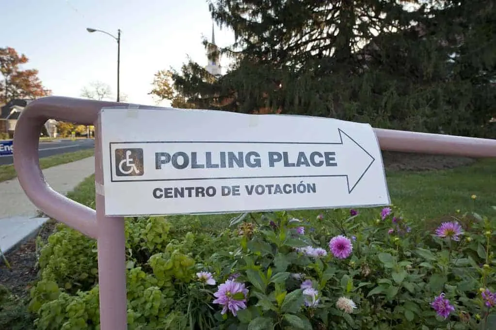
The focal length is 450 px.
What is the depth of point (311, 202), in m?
0.72
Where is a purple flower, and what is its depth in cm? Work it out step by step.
Position in the image: (231, 297)
Edges: (214, 303), (247, 289)
Size in pixels = sqrt((247 - 214)^2 + (303 - 289)^2) = 36 px
Actual size ≈ 7.3 cm
Distance from the camera = focal length * actual size / size in pixels = 450 * 7.3 / 36 = 91.2 cm
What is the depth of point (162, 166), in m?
0.67
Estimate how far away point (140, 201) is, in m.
0.67
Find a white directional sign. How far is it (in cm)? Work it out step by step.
Position in the image: (236, 162)
Edges: (103, 160), (383, 166)
Size in pixels = sqrt((383 - 103)^2 + (166 - 160)^2) = 280 px
Actual size ≈ 43.2 cm
Distance from the camera = focal length * actual size / size in pixels = 450 * 43.2 / 280 = 69.4 cm
